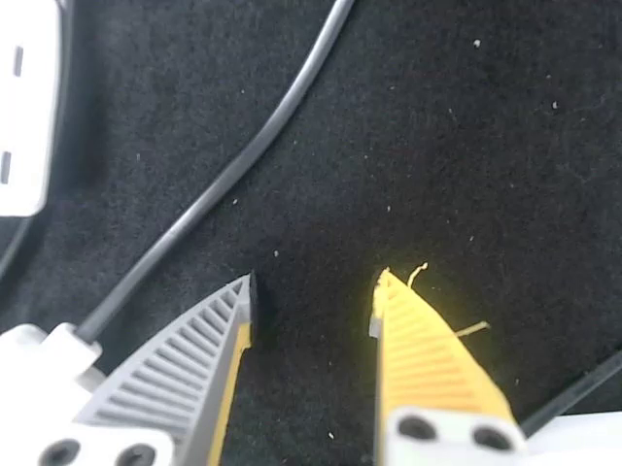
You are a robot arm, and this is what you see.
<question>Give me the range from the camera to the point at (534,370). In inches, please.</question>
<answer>5.4 in</answer>
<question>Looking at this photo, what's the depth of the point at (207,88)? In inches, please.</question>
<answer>4.6 in</answer>
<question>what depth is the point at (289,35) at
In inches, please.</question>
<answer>4.6 in</answer>
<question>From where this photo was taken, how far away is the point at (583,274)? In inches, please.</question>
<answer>5.3 in</answer>
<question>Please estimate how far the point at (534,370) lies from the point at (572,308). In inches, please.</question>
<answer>0.9 in</answer>
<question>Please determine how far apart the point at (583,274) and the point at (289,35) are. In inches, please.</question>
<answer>4.4 in</answer>
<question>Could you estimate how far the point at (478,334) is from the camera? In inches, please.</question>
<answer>5.2 in</answer>
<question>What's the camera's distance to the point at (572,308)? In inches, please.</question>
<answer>5.3 in</answer>
